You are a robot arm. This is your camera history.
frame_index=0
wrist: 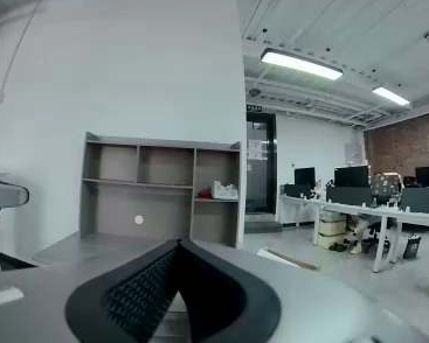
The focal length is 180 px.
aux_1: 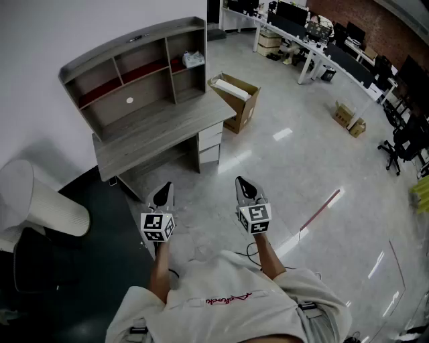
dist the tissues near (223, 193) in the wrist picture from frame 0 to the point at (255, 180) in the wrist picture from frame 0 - 3.187 metres.
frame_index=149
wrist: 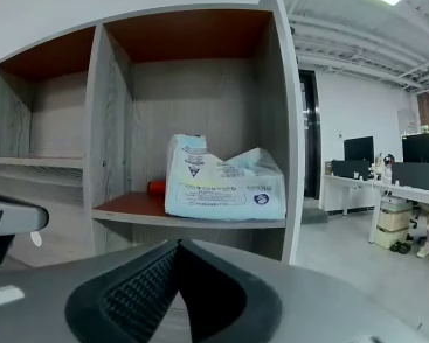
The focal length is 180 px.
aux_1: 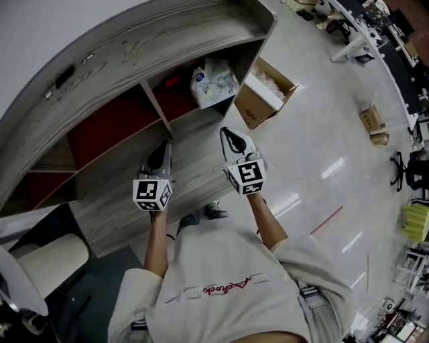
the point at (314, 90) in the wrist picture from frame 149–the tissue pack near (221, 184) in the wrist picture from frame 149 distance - 3.599 metres.
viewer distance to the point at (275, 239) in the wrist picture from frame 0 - 3.282 metres.
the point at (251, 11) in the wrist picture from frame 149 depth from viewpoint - 0.181 metres.
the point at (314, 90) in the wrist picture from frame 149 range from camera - 2.917 metres.
